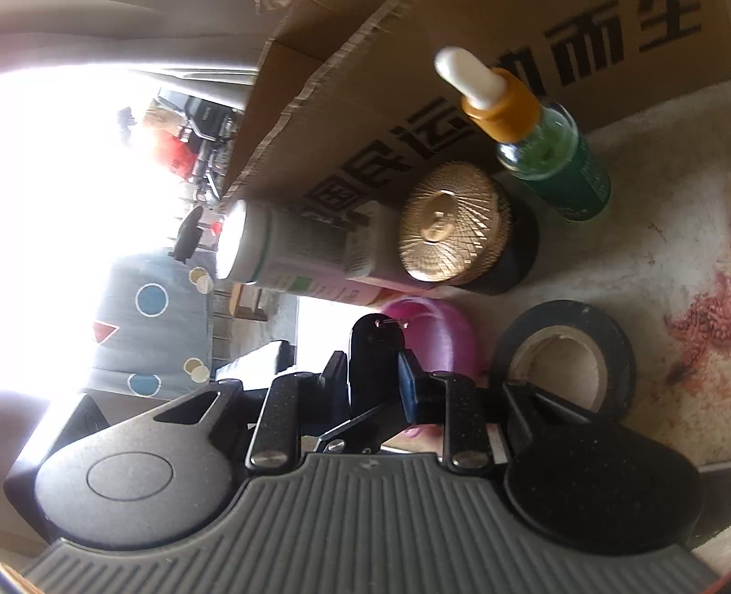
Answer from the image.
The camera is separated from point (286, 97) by 27.2 centimetres.
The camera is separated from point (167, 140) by 168.6 centimetres.
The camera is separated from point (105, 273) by 173.7 centimetres.
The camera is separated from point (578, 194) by 11.2 centimetres.
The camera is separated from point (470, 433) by 6.6 centimetres.
